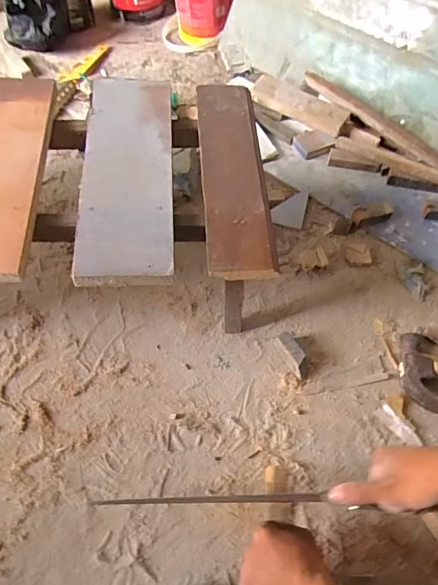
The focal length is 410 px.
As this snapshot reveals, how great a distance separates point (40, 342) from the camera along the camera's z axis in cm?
67.4

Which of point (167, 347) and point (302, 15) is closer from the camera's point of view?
point (167, 347)

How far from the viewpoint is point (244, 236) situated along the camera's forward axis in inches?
20.26

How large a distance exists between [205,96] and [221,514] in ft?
1.96

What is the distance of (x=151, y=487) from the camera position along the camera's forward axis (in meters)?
0.53

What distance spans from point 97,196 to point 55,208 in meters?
0.36

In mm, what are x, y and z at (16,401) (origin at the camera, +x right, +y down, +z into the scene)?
(-310, 173, 610)

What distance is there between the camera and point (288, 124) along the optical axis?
98.6 centimetres

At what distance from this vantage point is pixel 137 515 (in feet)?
1.67

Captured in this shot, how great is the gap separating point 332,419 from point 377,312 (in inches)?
8.59

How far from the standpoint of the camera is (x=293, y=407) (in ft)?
1.98

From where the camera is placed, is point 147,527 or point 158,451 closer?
point 147,527

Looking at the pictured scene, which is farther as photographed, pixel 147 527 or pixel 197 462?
pixel 197 462

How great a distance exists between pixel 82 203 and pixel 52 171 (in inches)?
17.04

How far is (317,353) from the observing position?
0.66 metres

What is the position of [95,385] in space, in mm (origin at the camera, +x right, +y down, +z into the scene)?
(-194, 151, 626)

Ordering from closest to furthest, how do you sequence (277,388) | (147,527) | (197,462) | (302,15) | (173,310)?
(147,527), (197,462), (277,388), (173,310), (302,15)

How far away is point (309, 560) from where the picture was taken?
0.37 metres

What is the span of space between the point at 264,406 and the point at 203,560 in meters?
0.23

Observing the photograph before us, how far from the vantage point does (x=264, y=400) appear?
2.012ft

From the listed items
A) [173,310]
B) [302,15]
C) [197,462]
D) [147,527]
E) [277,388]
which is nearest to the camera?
[147,527]

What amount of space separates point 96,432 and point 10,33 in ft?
3.24

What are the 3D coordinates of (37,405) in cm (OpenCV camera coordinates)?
(-27.7, 17.7, 60.6)
